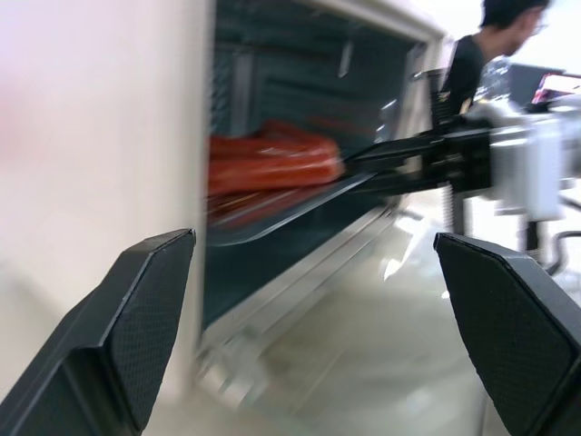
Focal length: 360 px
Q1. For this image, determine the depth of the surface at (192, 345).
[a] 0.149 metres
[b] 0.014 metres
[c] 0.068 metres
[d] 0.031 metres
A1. a

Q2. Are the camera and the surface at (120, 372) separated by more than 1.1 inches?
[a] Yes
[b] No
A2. a

